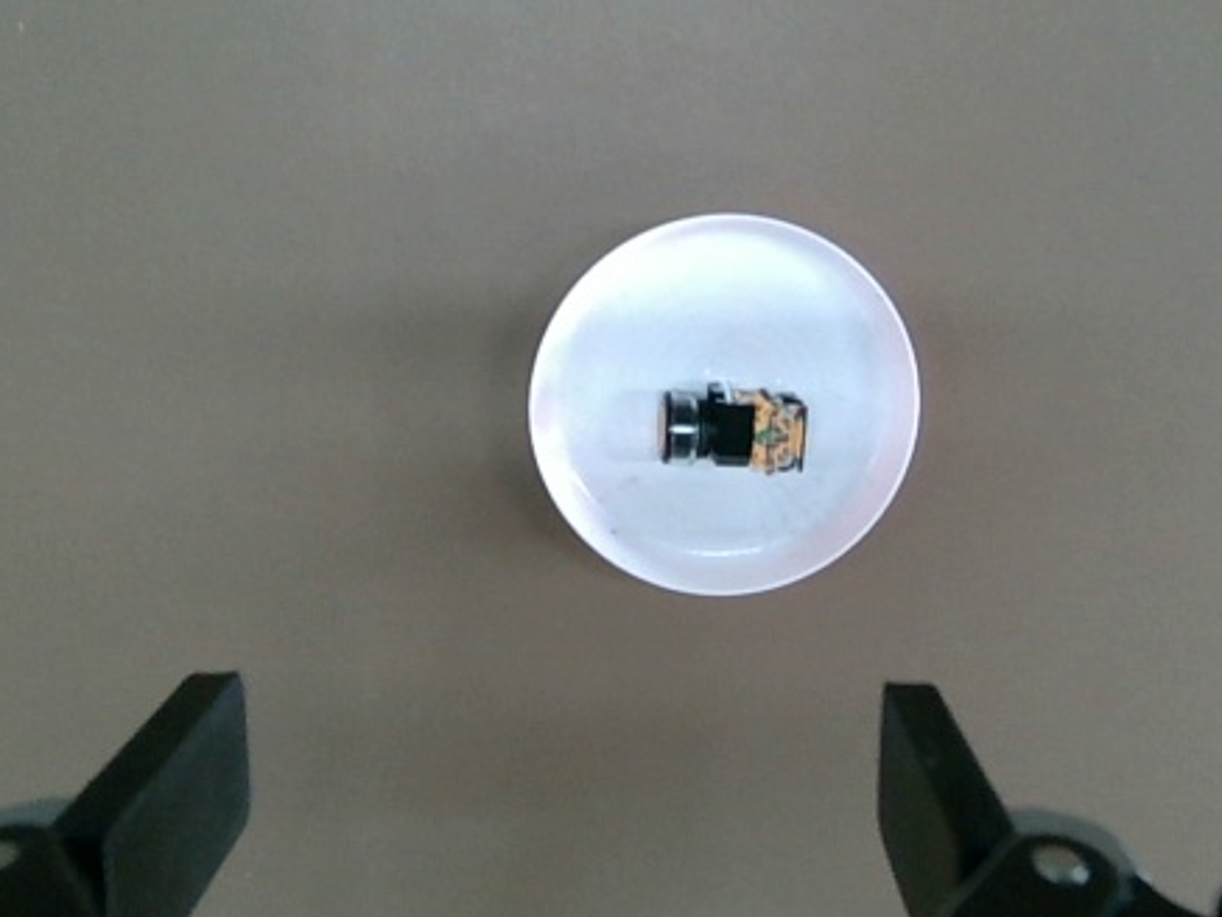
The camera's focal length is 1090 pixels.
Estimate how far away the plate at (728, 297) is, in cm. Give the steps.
Actual size ≈ 18.6 cm
Edges: (529, 405), (918, 405)
Size in the image = 918 - 529 = 389 px
Distance from the camera = focal length * actual size / size in the image = 1090 * 18.6 / 389 = 52.1 cm
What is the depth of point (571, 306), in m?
0.509
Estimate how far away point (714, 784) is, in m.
0.562
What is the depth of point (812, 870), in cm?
57.1
